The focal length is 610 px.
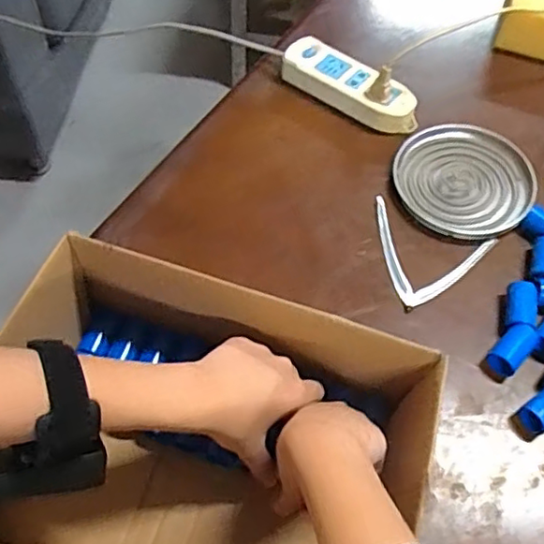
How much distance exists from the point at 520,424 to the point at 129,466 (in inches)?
12.89

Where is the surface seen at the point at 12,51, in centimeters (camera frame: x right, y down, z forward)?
(-50.3, -42.9, 117.0)

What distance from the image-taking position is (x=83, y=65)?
1.649 metres

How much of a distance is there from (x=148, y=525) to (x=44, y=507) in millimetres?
78

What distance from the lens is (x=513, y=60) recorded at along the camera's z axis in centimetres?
77.2

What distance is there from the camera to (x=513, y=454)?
517 mm

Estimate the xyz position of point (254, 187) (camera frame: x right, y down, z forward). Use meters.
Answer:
(-0.019, -0.089, 0.643)

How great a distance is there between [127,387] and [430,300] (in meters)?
0.325

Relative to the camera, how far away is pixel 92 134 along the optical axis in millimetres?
1603

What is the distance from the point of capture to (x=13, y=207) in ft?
4.901

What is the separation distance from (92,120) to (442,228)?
1247mm

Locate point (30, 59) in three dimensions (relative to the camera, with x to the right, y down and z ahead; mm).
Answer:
(-507, -446, 1268)

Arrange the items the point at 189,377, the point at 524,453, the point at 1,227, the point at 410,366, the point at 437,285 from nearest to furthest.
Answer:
the point at 189,377 < the point at 410,366 < the point at 524,453 < the point at 437,285 < the point at 1,227

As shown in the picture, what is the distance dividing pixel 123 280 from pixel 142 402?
0.136 m

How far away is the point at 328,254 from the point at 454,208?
0.488 feet

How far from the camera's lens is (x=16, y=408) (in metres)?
0.322

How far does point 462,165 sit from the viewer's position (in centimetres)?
66.1

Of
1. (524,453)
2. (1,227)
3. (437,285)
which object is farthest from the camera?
(1,227)

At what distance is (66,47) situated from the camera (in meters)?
1.480

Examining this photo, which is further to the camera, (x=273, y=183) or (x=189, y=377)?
(x=273, y=183)

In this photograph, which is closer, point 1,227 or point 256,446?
point 256,446

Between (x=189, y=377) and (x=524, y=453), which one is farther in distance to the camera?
(x=524, y=453)

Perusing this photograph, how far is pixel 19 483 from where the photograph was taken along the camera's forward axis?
0.362 metres
